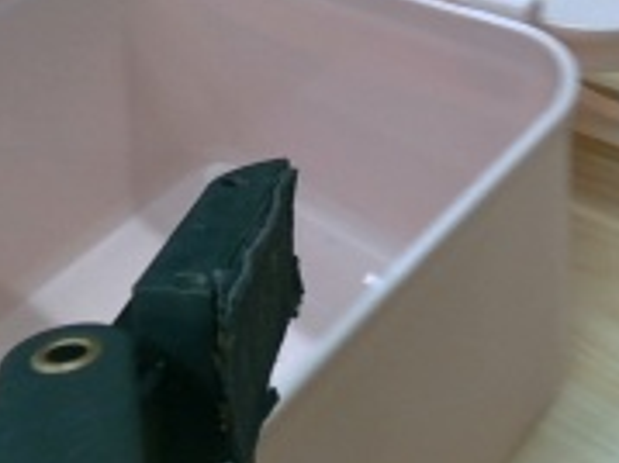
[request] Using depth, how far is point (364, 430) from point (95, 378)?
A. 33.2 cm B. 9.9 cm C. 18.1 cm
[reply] B.
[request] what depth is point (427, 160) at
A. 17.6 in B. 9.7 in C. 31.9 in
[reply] B.
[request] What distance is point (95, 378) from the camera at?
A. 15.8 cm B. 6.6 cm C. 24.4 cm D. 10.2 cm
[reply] B.
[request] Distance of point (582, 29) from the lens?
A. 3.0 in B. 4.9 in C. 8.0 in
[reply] C.
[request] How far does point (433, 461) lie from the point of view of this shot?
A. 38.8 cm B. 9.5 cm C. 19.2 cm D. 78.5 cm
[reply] C.
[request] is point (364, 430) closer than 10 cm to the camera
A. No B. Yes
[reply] A.
